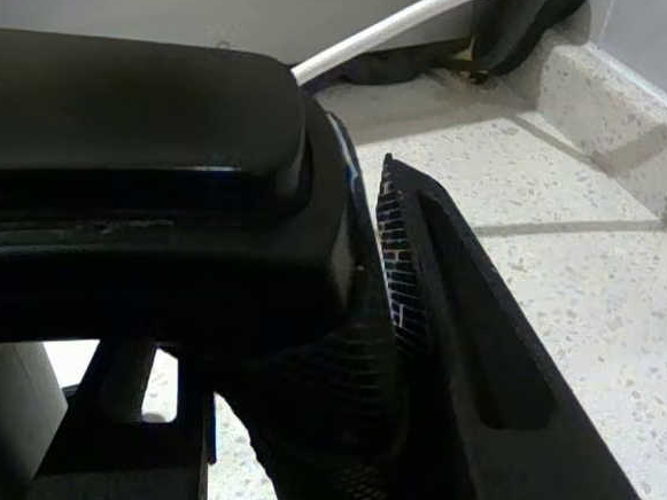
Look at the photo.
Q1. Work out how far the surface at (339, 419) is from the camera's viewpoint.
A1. 85 millimeters

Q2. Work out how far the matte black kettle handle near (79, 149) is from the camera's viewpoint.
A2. 68 millimeters

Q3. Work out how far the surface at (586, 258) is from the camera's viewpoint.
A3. 352 millimeters

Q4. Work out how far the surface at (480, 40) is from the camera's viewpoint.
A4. 429 millimeters

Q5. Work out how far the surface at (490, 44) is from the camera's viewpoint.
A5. 427 millimeters

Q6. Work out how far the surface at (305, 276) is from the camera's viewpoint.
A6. 72 millimeters

